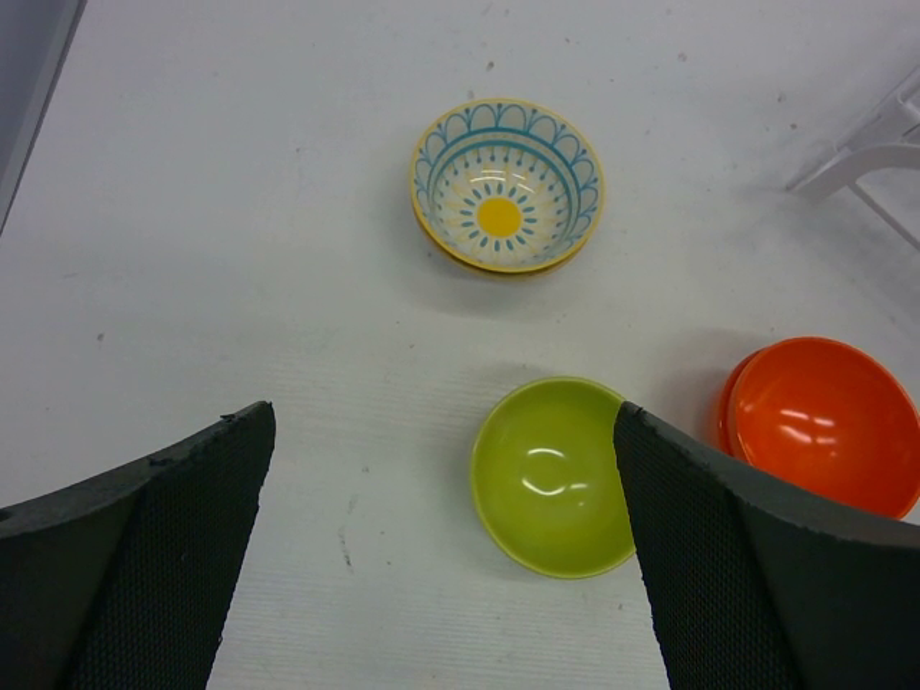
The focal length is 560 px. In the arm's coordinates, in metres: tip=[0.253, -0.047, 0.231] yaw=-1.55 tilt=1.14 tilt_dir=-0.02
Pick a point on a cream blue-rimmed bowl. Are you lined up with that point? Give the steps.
Cream blue-rimmed bowl: pixel (506, 178)
Where the gripper would land if lowered straight down: (418, 489)
Gap right in the image ≈ 0.056 m
Gap up in the image ≈ 0.211 m
Image right, in the arm's axes = (cos(yaw), sin(yaw)) = (cos(-1.55), sin(-1.55)) = (0.021, -1.000)
Image up, in the arm's axes = (-sin(yaw), cos(yaw)) = (1.000, 0.021)
Move = gap right · image right + gap up · image up = 0.056 · (0.021, -1.000) + 0.211 · (1.000, 0.021) = (0.212, -0.052) m
Target = tip + move = (0.253, -0.047) + (0.212, -0.052) = (0.465, -0.099) m
Distance to move = √(0.212² + (-0.052)²) = 0.218 m
Lined up (within 0.02 m)? 0.218 ≥ 0.02, so no
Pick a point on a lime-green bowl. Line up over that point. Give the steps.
Lime-green bowl: pixel (548, 489)
Where the gripper would land if lowered straight down: (418, 489)
Gap right in the image ≈ 0.081 m
Gap up in the image ≈ -0.001 m
Image right, in the arm's axes = (cos(yaw), sin(yaw)) = (cos(-1.55), sin(-1.55)) = (0.021, -1.000)
Image up, in the arm's axes = (-sin(yaw), cos(yaw)) = (1.000, 0.021)
Move = gap right · image right + gap up · image up = 0.081 · (0.021, -1.000) + (-0.001) · (1.000, 0.021) = (0.001, -0.081) m
Target = tip + move = (0.253, -0.047) + (0.001, -0.081) = (0.254, -0.128) m
Distance to move = √(0.001² + (-0.081)²) = 0.081 m
Lined up before moving (within 0.02 m)? 0.081 ≥ 0.02, so no
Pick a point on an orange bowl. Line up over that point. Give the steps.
Orange bowl: pixel (820, 417)
Where the gripper would land if lowered straight down: (418, 489)
Gap right in the image ≈ 0.262 m
Gap up in the image ≈ 0.045 m
Image right, in the arm's axes = (cos(yaw), sin(yaw)) = (cos(-1.55), sin(-1.55)) = (0.021, -1.000)
Image up, in the arm's axes = (-sin(yaw), cos(yaw)) = (1.000, 0.021)
Move = gap right · image right + gap up · image up = 0.262 · (0.021, -1.000) + 0.045 · (1.000, 0.021) = (0.051, -0.261) m
Target = tip + move = (0.253, -0.047) + (0.051, -0.261) = (0.304, -0.308) m
Distance to move = √(0.051² + (-0.261)²) = 0.266 m
Lined up before moving (within 0.02 m)? 0.266 ≥ 0.02, so no
